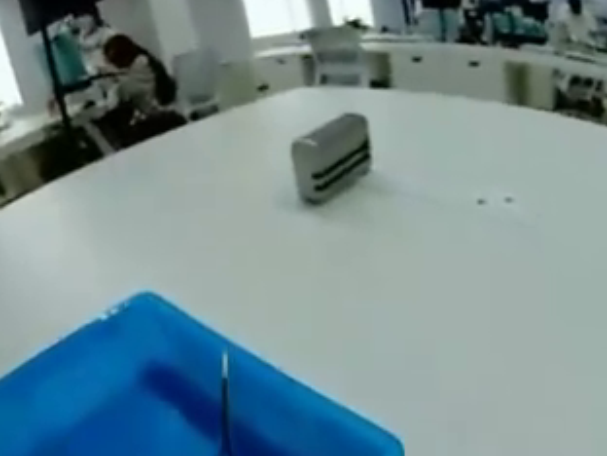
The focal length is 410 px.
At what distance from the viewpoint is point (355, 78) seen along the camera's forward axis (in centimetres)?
276.7

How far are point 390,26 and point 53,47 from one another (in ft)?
19.165

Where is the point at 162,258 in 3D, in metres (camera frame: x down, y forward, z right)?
(0.026, 0.353, -0.126)

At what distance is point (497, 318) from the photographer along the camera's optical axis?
0.804 ft

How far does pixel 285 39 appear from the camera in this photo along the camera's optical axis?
5.253 metres

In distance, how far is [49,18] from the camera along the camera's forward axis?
4.563 ft

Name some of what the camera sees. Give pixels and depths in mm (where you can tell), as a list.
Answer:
- tweezers [224, 404]
- container [92, 412]: 189 mm

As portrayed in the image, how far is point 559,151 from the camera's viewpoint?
1.764 ft

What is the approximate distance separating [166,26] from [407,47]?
2.595 meters

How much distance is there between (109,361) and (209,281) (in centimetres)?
12.3

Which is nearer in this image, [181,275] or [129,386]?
[129,386]

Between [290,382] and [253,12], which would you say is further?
[253,12]

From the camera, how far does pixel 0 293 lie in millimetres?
326

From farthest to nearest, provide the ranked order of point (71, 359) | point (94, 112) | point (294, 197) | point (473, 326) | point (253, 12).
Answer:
point (253, 12) → point (94, 112) → point (294, 197) → point (473, 326) → point (71, 359)

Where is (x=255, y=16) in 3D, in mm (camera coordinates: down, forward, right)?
(-2788, 4887, -498)

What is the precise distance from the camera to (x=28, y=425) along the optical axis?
16.0 centimetres

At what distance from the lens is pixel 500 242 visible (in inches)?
12.82

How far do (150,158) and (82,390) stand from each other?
550mm
